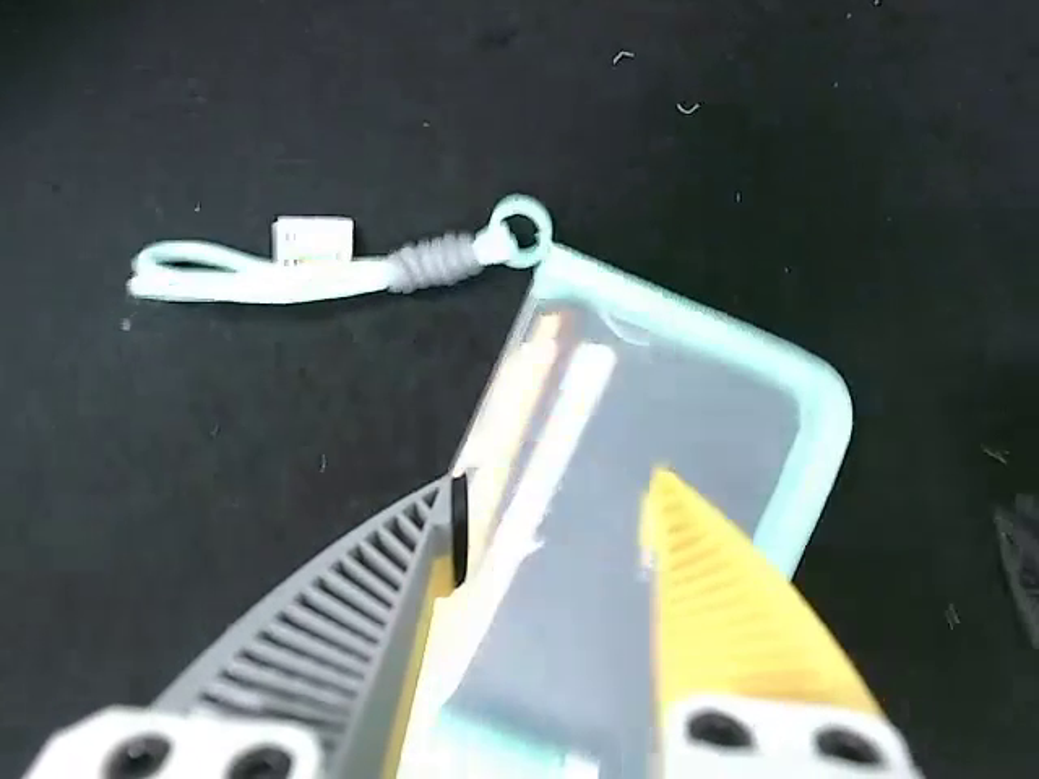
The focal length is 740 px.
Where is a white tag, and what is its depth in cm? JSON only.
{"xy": [304, 239], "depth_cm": 28.0}
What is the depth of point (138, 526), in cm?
28.0
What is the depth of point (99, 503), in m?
0.281
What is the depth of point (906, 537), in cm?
27.0
